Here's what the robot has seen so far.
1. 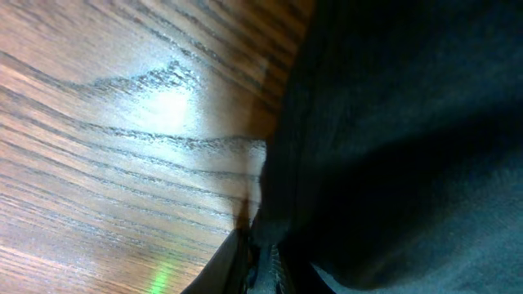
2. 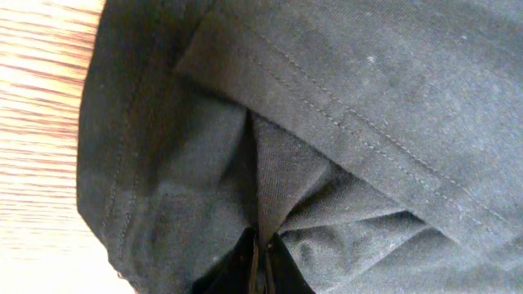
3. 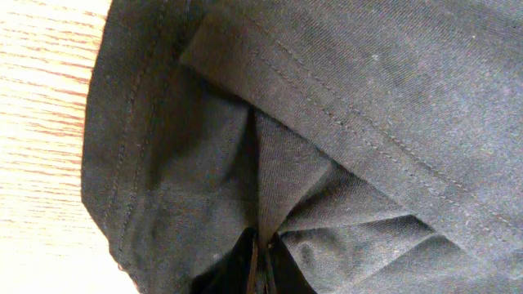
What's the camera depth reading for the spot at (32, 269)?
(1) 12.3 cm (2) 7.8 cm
1

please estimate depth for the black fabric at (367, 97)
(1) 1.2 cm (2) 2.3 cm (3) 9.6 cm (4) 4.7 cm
3

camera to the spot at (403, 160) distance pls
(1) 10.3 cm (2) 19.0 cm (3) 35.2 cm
1

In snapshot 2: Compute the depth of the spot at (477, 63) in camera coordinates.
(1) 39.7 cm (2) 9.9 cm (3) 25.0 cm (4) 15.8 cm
2

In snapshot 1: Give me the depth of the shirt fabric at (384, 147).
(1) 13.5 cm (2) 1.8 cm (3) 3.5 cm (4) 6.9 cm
4

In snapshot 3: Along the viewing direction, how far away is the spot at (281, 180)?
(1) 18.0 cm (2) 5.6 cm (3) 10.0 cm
3

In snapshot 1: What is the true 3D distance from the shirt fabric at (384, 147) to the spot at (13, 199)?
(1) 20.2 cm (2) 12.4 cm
2

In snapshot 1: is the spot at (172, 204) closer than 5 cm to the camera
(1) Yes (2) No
2

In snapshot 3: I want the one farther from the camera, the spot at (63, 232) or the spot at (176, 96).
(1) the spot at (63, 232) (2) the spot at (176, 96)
1

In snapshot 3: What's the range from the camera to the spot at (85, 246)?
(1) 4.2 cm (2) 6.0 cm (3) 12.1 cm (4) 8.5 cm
3

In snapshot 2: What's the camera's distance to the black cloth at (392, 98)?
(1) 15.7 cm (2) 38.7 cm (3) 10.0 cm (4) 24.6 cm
3

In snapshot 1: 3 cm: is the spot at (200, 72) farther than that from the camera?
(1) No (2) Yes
2

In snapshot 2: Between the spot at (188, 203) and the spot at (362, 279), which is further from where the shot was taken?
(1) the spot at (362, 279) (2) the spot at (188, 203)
1

